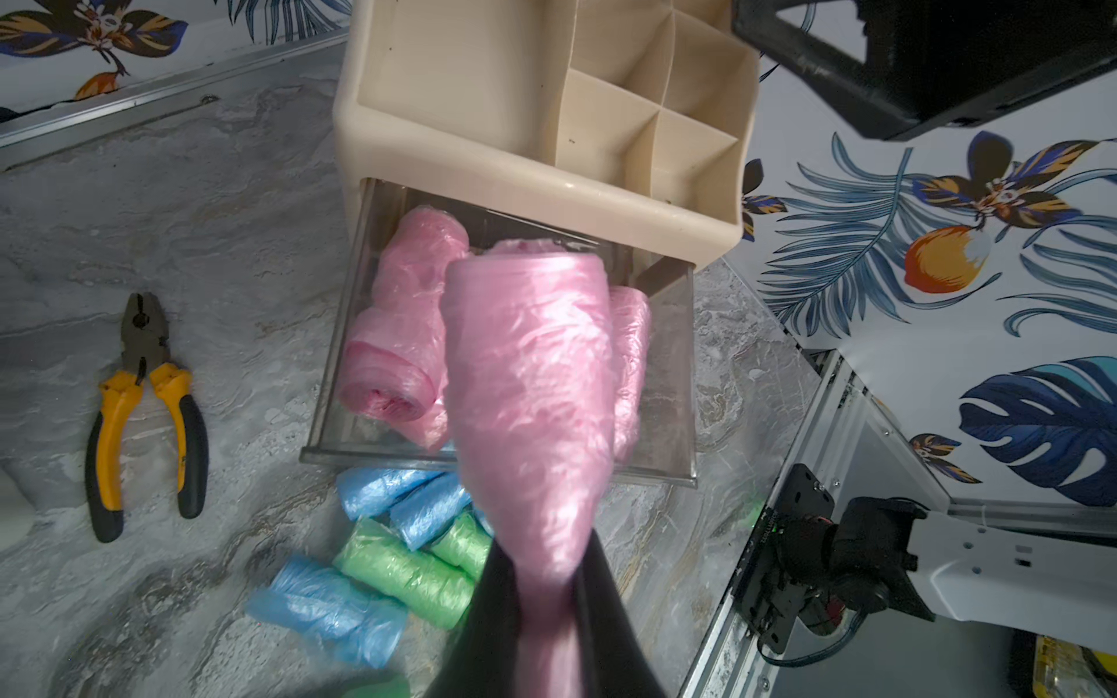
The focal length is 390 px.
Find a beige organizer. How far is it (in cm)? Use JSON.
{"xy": [568, 114], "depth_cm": 20.0}
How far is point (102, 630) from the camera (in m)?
0.253
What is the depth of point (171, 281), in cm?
32.2
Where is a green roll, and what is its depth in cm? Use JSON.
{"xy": [409, 575], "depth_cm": 29.9}
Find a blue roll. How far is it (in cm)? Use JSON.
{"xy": [420, 517], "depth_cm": 30.8}
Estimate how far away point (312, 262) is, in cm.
36.8
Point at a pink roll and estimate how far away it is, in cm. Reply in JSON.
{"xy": [630, 306], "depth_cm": 23.9}
